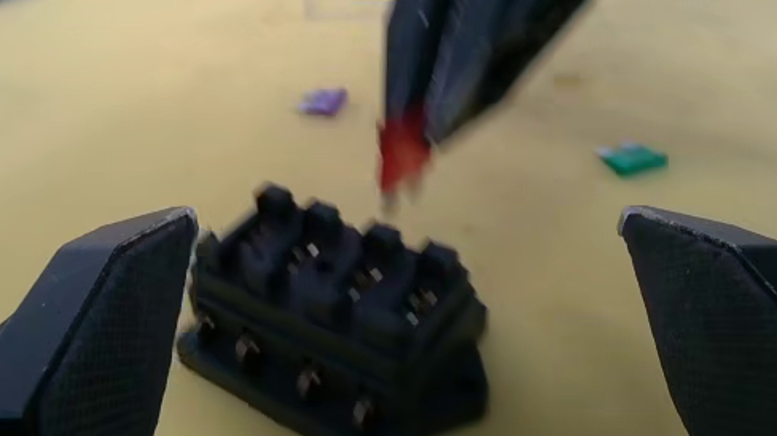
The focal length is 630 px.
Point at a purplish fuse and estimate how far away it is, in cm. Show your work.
Position in the image: (320, 101)
Edge pixels: (300, 102), (344, 102)
Apparent size = 344 − 300 = 44 px
True size ≈ 2.0 cm
Depth = focal length × true size / apparent size = 630 × 2.0 / 44 = 28.6 cm
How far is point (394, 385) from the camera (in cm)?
13.4
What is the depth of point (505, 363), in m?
0.158
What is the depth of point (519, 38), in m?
0.105
